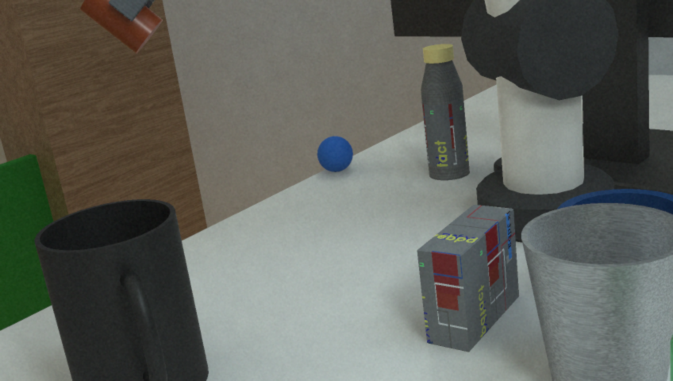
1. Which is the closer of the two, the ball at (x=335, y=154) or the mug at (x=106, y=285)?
the mug
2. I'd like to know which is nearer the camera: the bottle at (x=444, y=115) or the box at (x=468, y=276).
the box
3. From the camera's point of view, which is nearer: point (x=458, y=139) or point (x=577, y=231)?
point (x=577, y=231)
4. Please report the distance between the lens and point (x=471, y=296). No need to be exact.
about 0.51 metres
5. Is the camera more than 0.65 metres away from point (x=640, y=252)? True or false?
false
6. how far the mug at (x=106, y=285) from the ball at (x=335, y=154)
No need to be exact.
about 0.45 metres
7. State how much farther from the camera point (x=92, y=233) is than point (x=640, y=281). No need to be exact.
about 0.14 metres
